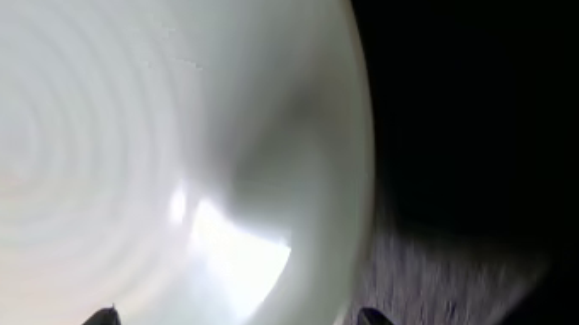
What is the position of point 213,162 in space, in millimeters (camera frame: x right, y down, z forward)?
(-18, 0, 126)

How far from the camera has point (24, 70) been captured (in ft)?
0.425

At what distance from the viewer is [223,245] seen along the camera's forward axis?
0.131 metres

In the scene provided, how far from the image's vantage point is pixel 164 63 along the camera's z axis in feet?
0.401

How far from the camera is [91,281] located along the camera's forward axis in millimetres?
140

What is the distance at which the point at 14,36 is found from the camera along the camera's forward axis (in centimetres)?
12.8

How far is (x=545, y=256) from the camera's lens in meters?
0.118

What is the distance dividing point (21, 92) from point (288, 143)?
6.8 cm

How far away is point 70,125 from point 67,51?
0.018 metres

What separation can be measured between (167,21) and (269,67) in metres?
0.025

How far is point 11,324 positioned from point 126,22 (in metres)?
0.093

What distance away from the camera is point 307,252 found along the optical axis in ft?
0.416

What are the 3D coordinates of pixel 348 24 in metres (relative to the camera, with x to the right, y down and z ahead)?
(0.012, -0.028, 0.113)

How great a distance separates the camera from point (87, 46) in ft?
0.410

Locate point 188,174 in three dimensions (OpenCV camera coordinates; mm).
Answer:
(-24, 3, 128)

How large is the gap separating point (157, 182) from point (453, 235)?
0.221ft

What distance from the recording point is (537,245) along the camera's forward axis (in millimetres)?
117

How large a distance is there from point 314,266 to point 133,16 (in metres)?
0.070
